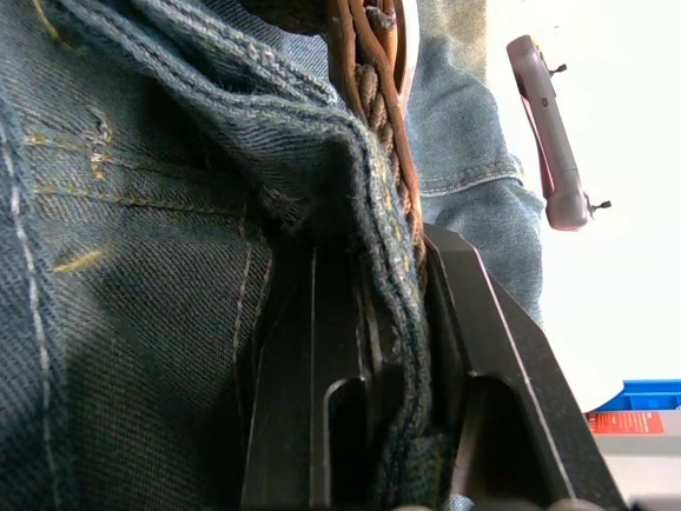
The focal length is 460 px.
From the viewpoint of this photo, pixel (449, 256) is 70 millimeters away.
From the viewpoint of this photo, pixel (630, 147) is 528 millimeters away.
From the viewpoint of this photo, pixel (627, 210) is 527 millimeters away.
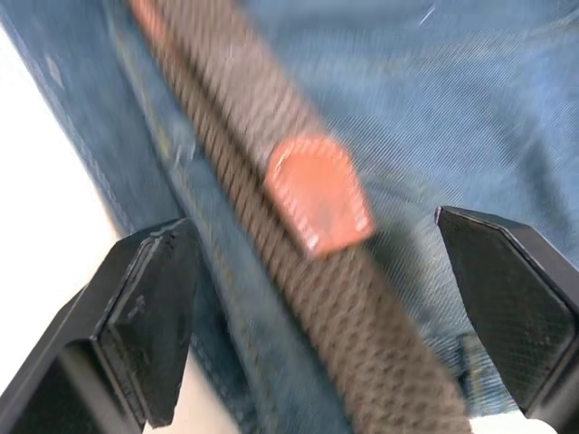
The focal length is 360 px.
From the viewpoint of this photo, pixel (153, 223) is 108 millimeters away.
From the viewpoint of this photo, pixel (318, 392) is 89 millimeters away.
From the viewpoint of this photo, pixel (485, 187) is 125 millimeters away.
